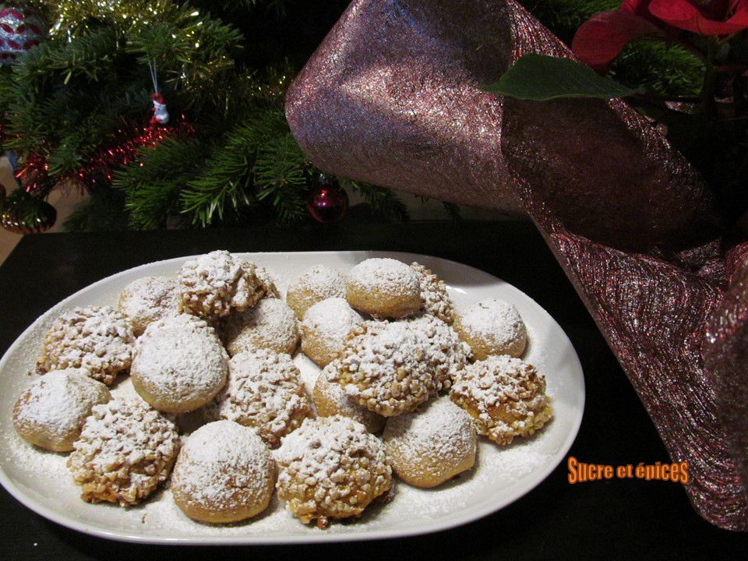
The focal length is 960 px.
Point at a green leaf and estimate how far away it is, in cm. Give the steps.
Position in the image: (555, 81)
Edges: (486, 86), (634, 90)
Apparent span = sqrt((634 - 486)^2 + (90 - 86)^2) = 148 px
Physical span: about 8.5 cm
Distance = focal length * physical span / apparent span = 960 * 8.5 / 148 = 55.1 cm
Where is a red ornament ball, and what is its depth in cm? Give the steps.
Position in the image: (327, 201)
Edges: (327, 178), (327, 223)
Apparent span = 223 - 178 = 45 px
Physical span: about 4.5 cm
Distance = focal length * physical span / apparent span = 960 * 4.5 / 45 = 96.0 cm
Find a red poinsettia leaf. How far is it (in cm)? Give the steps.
Position in the image: (609, 36)
Edges: (573, 50), (650, 22)
Apparent span = sqrt((650 - 573)^2 + (50 - 22)^2) = 82 px
Physical span: about 5.1 cm
Distance = focal length * physical span / apparent span = 960 * 5.1 / 82 = 59.7 cm
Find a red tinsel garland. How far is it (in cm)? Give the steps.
Position in the image: (103, 157)
Edges: (23, 184), (192, 126)
Apparent span = sqrt((192 - 23)^2 + (184 - 126)^2) = 179 px
Physical span: about 19.0 cm
Distance = focal length * physical span / apparent span = 960 * 19.0 / 179 = 101.9 cm
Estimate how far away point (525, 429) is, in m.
0.727
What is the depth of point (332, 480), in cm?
66.0
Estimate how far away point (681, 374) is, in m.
0.576
